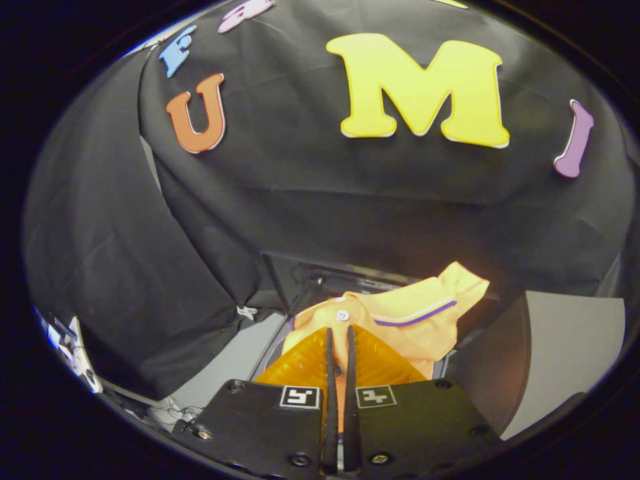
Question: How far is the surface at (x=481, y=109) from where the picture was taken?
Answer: 24.3 cm.

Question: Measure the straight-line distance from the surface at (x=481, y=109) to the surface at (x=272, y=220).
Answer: 69.7 cm.

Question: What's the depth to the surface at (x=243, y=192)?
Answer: 66.6 cm.

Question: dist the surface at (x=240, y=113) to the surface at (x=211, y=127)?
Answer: 13.0 cm.

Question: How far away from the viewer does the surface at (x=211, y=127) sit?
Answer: 50.6 cm.

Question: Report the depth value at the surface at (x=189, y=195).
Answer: 75.5 cm.

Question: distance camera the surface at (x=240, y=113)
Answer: 45.2 cm.

